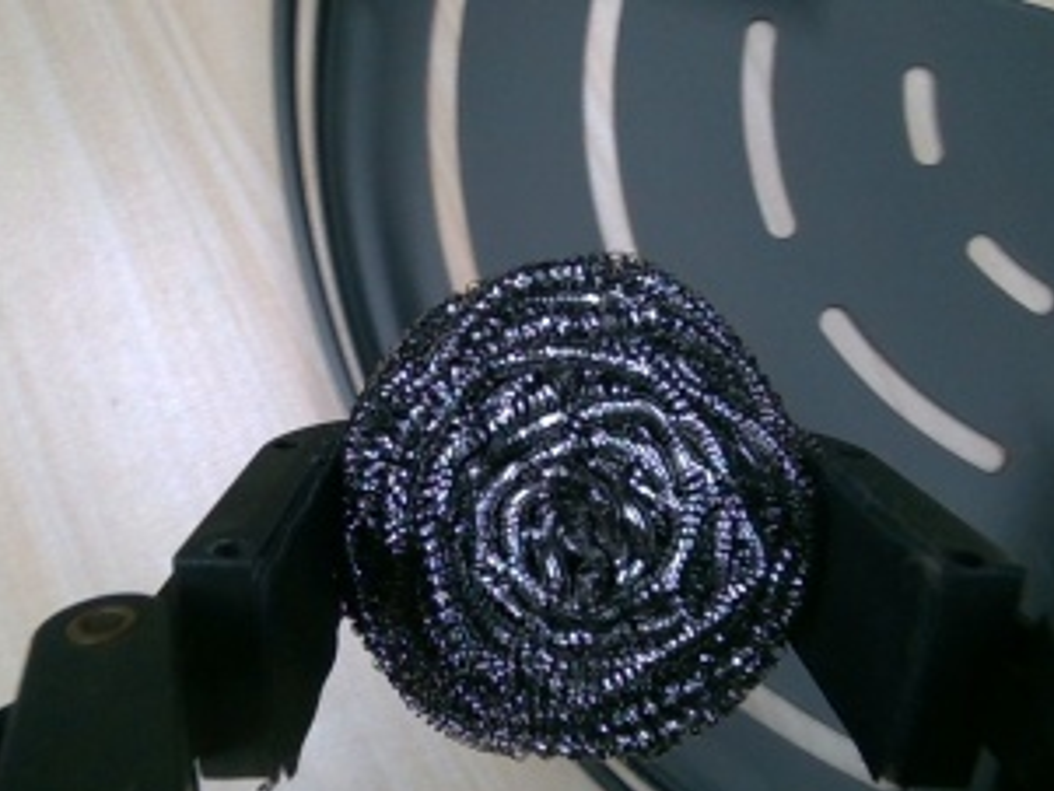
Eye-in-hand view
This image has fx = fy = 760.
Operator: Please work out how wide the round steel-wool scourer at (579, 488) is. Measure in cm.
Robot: 4.6 cm
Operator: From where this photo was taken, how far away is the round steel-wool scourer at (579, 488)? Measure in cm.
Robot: 7.1 cm
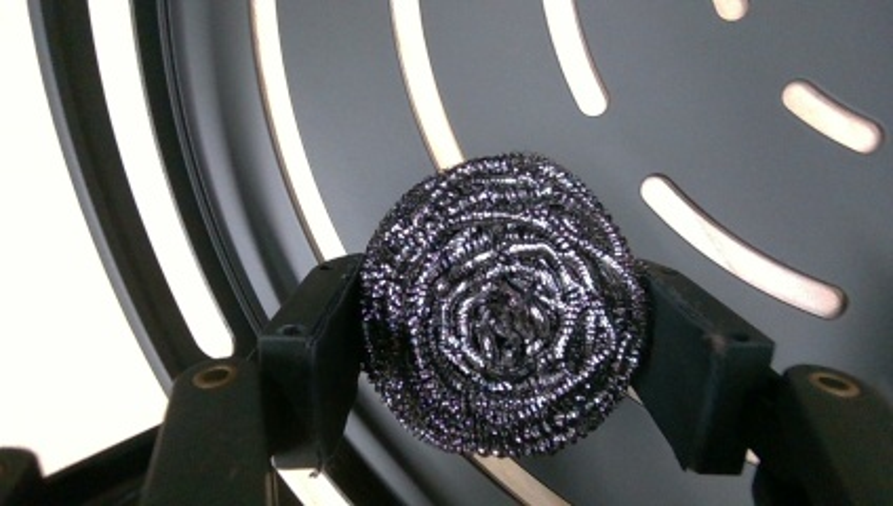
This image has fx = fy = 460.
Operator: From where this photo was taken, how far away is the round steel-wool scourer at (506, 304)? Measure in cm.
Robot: 7.1 cm
